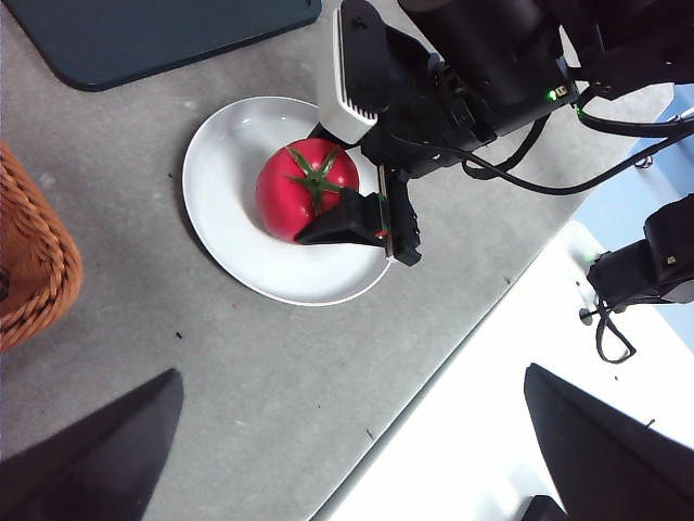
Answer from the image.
<question>Left of the end effector or right of it, where's the tomato near (301,178)? Answer in a sentence.</question>
<answer>To grasp the tomato near (301,178), the jaws have to slide left.</answer>
<question>camera to the tomato near (301,178) distance pls
Give it in centimetres. Answer in a sentence.</question>
<answer>The tomato near (301,178) has a depth from the camera of 35.3 cm.</answer>
